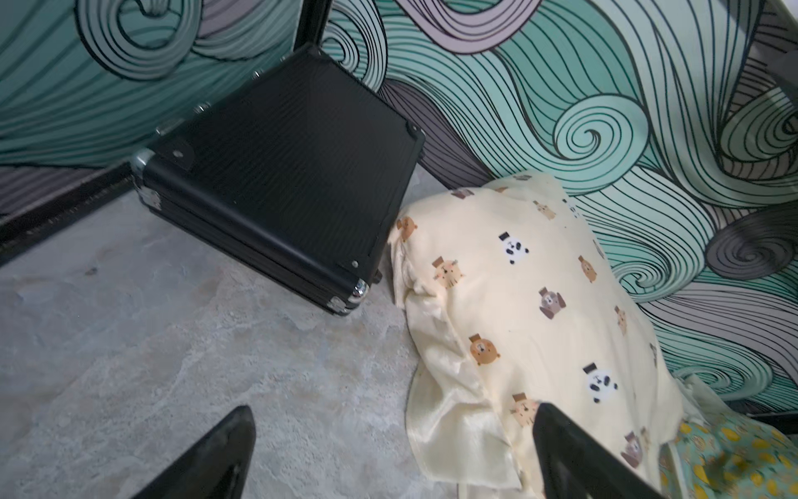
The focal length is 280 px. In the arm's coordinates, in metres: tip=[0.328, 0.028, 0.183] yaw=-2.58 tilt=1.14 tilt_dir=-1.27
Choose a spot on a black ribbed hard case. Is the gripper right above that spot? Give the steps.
Black ribbed hard case: pixel (281, 175)
Spot straight below the gripper: (286, 436)
Gap right in the picture ≈ -0.057 m
Gap up in the picture ≈ 0.189 m
Picture right, in the arm's axes = (cos(yaw), sin(yaw)) = (cos(-2.58), sin(-2.58)) = (-0.846, -0.533)
Picture up, in the arm's axes = (-sin(yaw), cos(yaw)) = (0.533, -0.846)
Move = gap right · picture right + gap up · picture up = -0.057 · (-0.846, -0.533) + 0.189 · (0.533, -0.846) = (0.149, -0.130) m
Goal = tip + move = (0.328, 0.028) + (0.149, -0.130) = (0.477, -0.102) m
Distance to move = √(0.149² + (-0.130)²) = 0.198 m
Lined up (within 0.02 m)? 0.198 ≥ 0.02, so no
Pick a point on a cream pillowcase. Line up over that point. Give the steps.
Cream pillowcase: pixel (530, 329)
Spot straight below the gripper: (286, 436)
Gap right in the picture ≈ 0.195 m
Gap up in the picture ≈ 0.083 m
Picture right, in the arm's axes = (cos(yaw), sin(yaw)) = (cos(-2.58), sin(-2.58)) = (-0.846, -0.533)
Picture up, in the arm's axes = (-sin(yaw), cos(yaw)) = (0.533, -0.846)
Move = gap right · picture right + gap up · picture up = 0.195 · (-0.846, -0.533) + 0.083 · (0.533, -0.846) = (-0.121, -0.174) m
Goal = tip + move = (0.328, 0.028) + (-0.121, -0.174) = (0.207, -0.146) m
Distance to move = √((-0.121)² + (-0.174)²) = 0.212 m
Lined up before moving (within 0.02 m)? 0.212 ≥ 0.02, so no
